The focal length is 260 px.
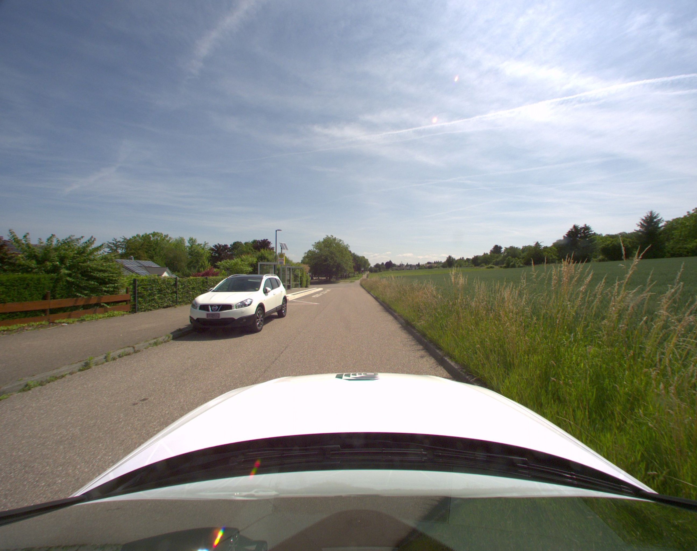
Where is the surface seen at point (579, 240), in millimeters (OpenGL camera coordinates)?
(64950, 9582, -74927)

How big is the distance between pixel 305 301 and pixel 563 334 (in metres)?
14.9

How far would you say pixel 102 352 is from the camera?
16.3 ft

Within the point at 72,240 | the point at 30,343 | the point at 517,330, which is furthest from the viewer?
the point at 72,240

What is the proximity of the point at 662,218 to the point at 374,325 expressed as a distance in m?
85.2

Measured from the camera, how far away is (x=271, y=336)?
6.73 meters

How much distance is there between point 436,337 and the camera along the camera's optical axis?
16.8 feet

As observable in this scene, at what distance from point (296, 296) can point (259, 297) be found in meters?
13.2

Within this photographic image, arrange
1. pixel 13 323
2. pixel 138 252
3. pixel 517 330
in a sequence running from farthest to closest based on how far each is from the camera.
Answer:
1. pixel 138 252
2. pixel 13 323
3. pixel 517 330

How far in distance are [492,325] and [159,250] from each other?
270 feet

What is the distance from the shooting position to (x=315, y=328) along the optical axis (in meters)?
7.66

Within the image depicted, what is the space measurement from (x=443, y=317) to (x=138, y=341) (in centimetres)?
681

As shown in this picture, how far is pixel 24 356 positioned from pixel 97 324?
3.29m

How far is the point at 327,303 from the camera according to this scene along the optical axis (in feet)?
50.0

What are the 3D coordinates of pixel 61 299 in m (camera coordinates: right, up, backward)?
(-8.39, -0.72, -7.48)

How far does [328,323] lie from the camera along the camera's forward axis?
8.53 meters

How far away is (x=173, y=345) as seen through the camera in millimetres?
5932

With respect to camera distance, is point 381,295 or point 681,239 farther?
point 681,239

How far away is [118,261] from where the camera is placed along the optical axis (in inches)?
364

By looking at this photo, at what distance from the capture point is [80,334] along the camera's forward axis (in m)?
6.29

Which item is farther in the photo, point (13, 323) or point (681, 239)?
point (681, 239)

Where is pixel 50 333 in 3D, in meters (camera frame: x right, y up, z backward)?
(-7.34, -1.42, -6.32)

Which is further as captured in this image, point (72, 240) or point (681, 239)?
point (681, 239)
